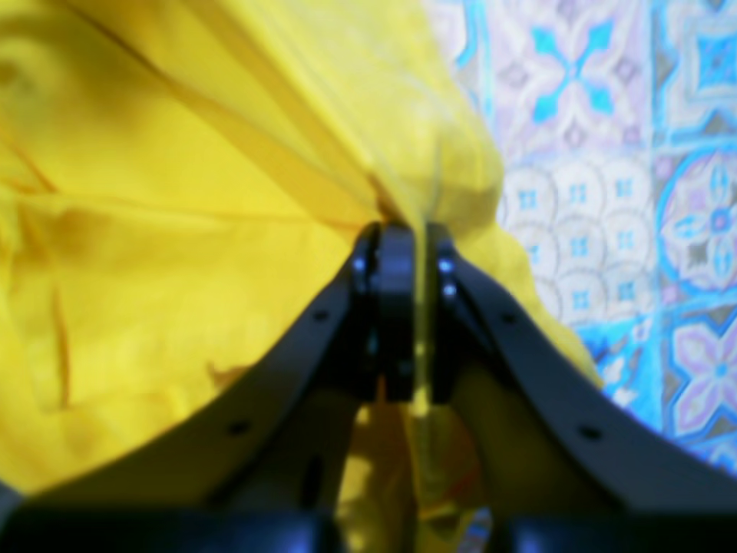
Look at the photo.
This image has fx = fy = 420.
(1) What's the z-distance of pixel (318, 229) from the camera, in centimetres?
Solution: 16.8 centimetres
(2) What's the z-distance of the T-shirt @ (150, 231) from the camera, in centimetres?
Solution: 15.8 centimetres
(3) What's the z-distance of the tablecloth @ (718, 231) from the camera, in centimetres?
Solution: 22.1 centimetres
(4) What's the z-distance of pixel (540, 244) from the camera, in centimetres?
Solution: 20.9 centimetres
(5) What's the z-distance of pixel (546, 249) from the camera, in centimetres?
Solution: 20.9 centimetres
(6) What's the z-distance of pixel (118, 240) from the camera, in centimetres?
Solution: 15.6 centimetres
